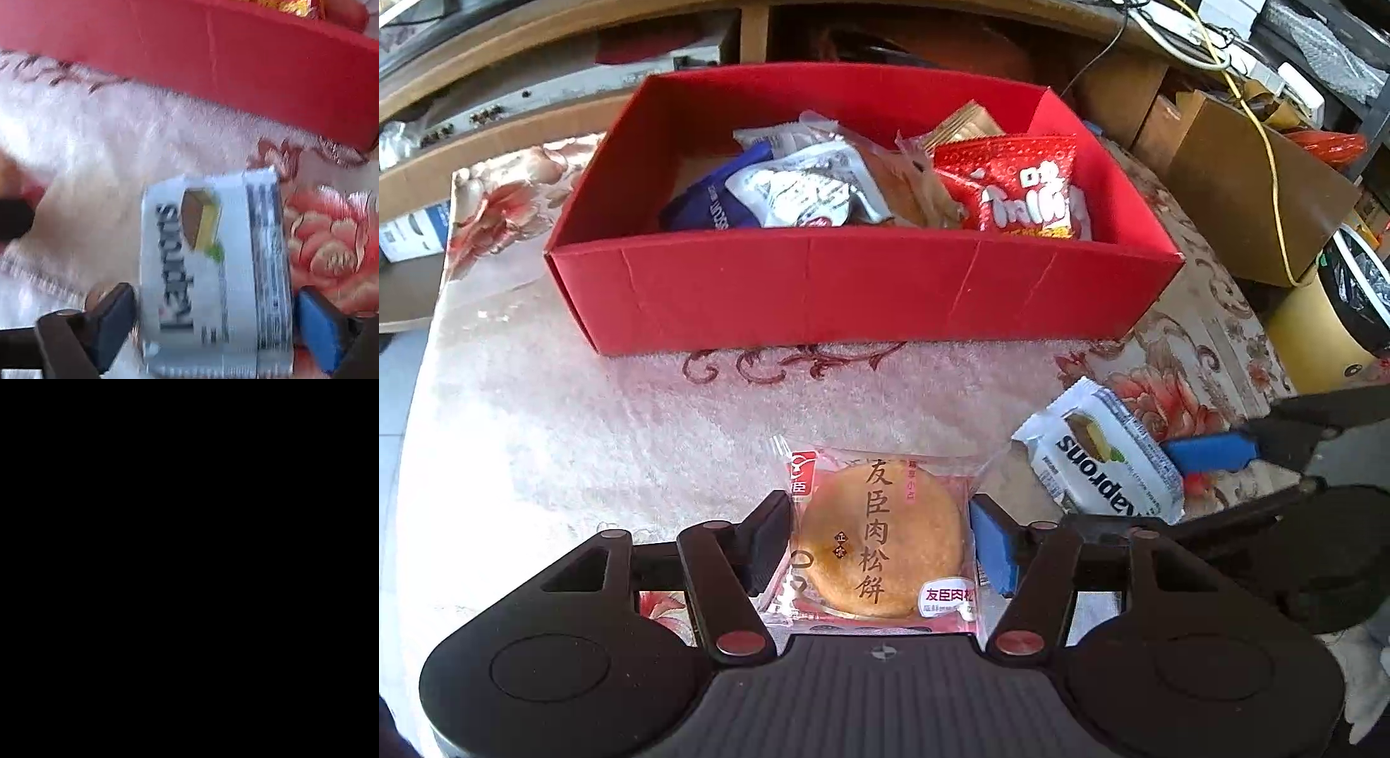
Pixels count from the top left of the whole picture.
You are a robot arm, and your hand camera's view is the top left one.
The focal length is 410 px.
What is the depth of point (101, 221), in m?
0.182
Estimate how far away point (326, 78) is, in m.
0.150
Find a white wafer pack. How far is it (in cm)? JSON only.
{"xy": [216, 273], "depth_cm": 13.7}
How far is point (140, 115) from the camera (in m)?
0.203
